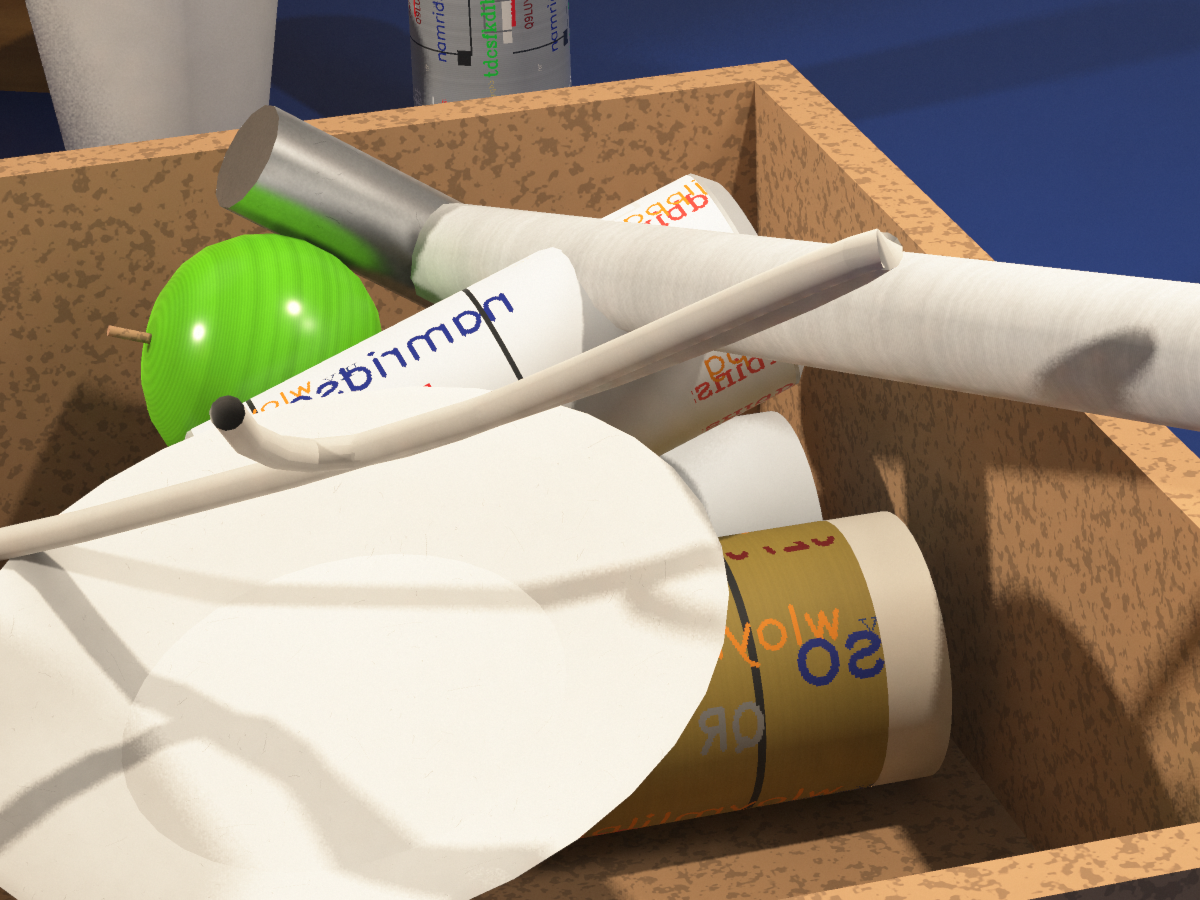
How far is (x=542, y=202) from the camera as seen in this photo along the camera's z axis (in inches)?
36.72

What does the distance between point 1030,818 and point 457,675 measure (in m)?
0.154

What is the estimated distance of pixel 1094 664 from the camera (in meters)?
0.760

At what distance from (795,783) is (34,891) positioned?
0.652 ft

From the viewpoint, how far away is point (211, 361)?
0.827 metres

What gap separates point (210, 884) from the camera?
69.2 centimetres

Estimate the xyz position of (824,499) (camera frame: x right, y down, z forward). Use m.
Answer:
(0.058, 0.013, 0.930)

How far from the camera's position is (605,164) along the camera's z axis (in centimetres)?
93.3

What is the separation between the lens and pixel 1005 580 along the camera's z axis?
0.806 metres

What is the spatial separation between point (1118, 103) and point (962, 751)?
1.509 feet

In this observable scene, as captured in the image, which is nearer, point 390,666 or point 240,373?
point 390,666

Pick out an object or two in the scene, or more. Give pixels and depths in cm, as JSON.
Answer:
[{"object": "hammer", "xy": [671, 268], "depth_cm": 75.3}]

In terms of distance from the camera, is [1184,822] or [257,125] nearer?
[1184,822]

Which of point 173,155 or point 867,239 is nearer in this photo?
point 867,239

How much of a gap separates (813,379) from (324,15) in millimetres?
502

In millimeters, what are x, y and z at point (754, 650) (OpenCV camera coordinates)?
(34, 44, 797)

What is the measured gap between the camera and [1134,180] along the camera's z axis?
3.913 ft

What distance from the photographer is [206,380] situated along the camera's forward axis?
2.717 feet
